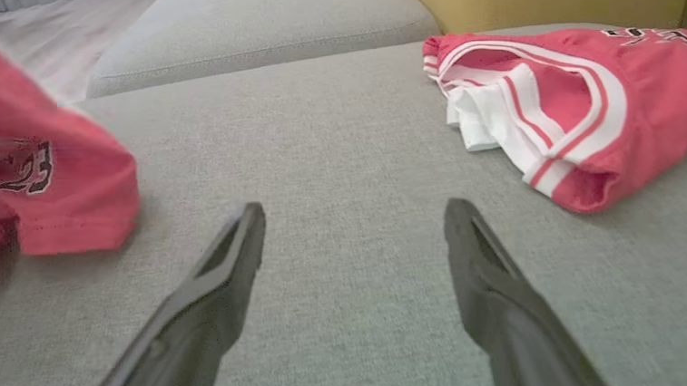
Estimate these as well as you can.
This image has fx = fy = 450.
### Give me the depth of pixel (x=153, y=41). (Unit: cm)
Around 68.2 centimetres

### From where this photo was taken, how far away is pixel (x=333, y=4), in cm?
Around 70.2 centimetres

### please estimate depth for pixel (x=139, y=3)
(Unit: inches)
Around 114.5 inches

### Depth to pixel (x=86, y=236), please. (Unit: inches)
Around 8.7 inches

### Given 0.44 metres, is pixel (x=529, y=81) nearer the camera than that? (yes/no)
Yes

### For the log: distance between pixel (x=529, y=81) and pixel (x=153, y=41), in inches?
Around 23.7 inches

